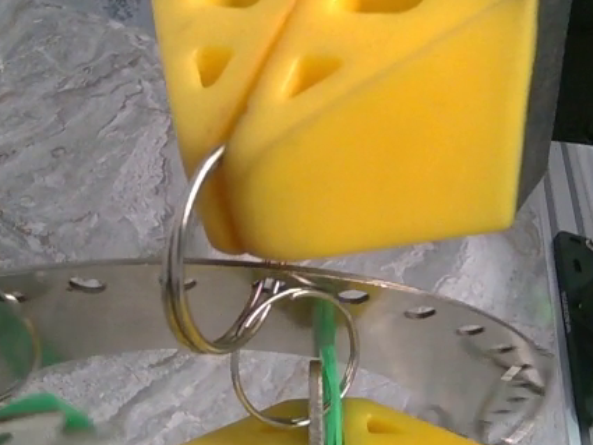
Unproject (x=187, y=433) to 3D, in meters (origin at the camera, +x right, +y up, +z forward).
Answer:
(-0.064, -0.124, 0.324)

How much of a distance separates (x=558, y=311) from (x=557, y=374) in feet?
0.21

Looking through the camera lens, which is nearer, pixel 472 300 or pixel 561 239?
pixel 472 300

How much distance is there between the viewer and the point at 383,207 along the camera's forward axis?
0.203ft

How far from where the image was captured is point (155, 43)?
62.2 centimetres

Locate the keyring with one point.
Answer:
(175, 289)

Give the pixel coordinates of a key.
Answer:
(324, 366)

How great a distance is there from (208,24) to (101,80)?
0.53 metres

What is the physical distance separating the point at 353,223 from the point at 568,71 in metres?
0.07

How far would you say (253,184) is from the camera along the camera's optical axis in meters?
0.06

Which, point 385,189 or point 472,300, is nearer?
point 385,189

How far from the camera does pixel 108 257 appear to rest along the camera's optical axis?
413 mm

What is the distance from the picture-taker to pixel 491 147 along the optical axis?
0.202 feet

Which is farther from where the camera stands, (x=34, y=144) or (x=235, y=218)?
(x=34, y=144)

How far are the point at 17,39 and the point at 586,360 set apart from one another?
0.61 m

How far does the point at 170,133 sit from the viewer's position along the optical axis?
1.692 feet

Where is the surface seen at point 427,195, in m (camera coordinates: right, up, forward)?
(0.015, 0.003, 0.063)

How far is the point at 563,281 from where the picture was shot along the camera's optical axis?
47.0cm

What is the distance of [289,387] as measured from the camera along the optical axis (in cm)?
35.7
